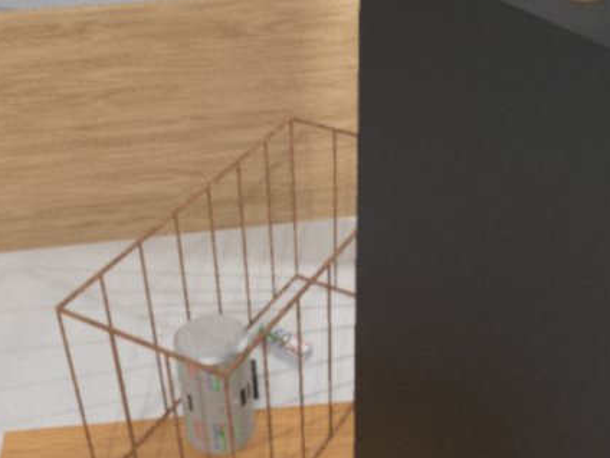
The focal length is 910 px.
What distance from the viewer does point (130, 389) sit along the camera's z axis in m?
0.917

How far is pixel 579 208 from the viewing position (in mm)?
430

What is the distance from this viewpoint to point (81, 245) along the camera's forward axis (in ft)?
3.693

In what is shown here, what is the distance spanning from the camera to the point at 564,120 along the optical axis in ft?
1.377

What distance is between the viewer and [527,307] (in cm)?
48.9

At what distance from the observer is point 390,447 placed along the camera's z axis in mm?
690

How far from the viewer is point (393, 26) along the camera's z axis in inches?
20.13

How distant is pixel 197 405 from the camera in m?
0.804
